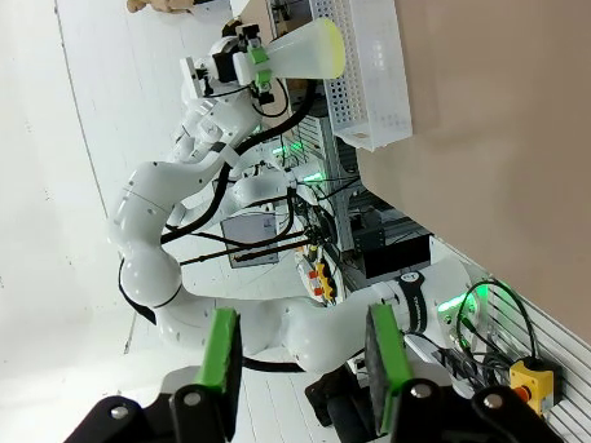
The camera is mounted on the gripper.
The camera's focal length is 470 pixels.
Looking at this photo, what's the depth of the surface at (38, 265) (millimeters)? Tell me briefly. The distance from the camera to the surface at (38, 265) is 4072 millimeters.
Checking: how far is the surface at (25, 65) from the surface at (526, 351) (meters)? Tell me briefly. The surface at (25, 65) and the surface at (526, 351) are 4.217 meters apart.
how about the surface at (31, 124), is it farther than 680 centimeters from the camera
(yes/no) No
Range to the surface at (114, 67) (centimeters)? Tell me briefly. The surface at (114, 67) has a depth from the camera of 371.1 centimeters.
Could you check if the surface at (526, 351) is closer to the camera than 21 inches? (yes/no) No
